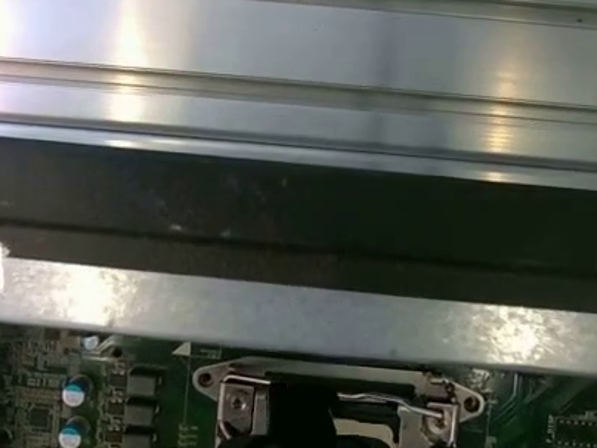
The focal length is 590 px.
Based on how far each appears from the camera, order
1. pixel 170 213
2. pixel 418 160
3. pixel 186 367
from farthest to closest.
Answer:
pixel 418 160 → pixel 186 367 → pixel 170 213

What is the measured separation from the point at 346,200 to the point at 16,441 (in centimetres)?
20.5

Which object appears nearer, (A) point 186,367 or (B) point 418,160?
(A) point 186,367

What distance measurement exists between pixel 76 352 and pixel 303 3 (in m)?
0.162

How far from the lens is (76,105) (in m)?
0.230

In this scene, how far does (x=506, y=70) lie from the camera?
0.775ft

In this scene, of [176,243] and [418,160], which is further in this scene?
[418,160]

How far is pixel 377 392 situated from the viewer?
0.699 ft

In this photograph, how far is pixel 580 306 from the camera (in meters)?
0.060

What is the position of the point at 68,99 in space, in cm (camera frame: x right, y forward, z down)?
(-9.3, 23.0, -5.0)

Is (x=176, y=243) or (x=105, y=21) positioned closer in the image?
(x=176, y=243)

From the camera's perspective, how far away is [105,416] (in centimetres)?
21.2

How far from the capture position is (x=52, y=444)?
0.697 feet

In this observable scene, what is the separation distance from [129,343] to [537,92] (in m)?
0.186

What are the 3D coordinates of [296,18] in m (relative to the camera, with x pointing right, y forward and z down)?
(-0.001, 0.232, -0.083)

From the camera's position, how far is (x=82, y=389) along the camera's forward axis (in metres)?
0.205

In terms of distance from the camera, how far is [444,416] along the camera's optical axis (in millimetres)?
212

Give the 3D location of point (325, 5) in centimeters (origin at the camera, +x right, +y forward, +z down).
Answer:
(1.1, 23.5, -8.9)

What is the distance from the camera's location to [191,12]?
229 millimetres

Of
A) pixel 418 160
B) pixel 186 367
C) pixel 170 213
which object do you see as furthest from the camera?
pixel 418 160

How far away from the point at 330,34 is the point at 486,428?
0.160 metres

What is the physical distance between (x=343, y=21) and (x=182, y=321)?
0.654 feet
